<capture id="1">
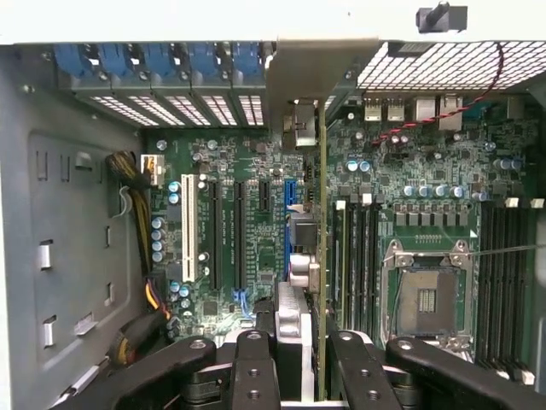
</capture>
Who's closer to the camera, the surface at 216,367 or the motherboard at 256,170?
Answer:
the surface at 216,367
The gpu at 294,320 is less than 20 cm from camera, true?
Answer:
yes
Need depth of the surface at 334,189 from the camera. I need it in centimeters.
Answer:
27.9 cm
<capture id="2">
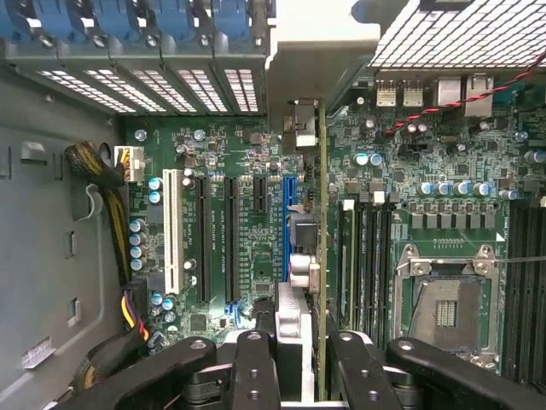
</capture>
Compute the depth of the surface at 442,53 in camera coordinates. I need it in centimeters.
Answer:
17.8 cm
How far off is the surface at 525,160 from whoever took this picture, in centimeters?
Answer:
24.0 cm
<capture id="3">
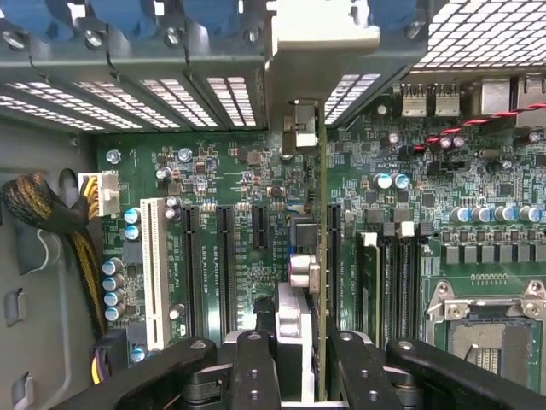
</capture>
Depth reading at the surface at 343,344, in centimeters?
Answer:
10.5 cm
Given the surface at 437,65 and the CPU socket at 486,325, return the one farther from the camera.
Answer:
the CPU socket at 486,325
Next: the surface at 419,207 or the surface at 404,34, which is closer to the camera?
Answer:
the surface at 404,34
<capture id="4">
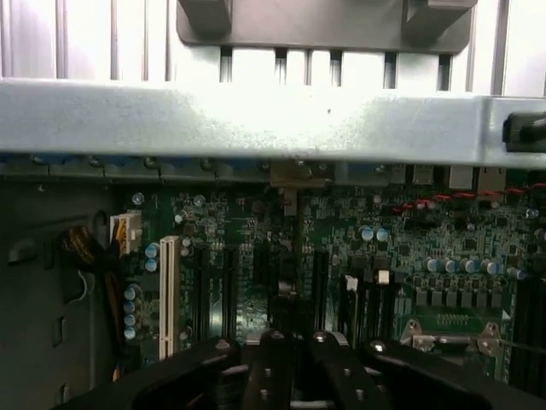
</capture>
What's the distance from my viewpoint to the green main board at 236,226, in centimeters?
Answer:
23.2 cm
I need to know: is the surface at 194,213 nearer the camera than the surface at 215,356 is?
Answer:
no
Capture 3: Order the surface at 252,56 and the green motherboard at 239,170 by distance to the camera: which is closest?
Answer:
the surface at 252,56
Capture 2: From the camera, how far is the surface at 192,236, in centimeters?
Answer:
24.4 cm
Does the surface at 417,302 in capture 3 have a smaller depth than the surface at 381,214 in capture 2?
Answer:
yes
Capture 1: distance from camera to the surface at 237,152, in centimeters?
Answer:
27.8 cm
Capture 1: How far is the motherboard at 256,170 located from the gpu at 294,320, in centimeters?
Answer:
17.7 cm
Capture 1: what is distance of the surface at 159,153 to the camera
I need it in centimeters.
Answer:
27.9 cm
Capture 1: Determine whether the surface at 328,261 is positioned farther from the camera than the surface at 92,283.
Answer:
yes
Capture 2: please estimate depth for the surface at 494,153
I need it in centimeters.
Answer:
24.0 cm
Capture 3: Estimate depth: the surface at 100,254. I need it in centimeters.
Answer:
19.8 cm
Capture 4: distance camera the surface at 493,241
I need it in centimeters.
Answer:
23.3 cm
